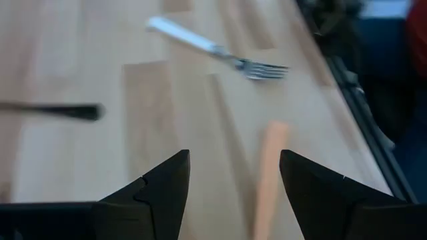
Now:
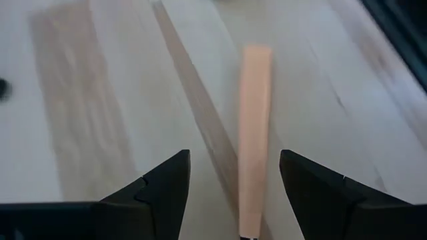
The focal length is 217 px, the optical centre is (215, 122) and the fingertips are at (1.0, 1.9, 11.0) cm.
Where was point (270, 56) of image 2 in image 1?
[286, 130]
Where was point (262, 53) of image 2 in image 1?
[282, 128]
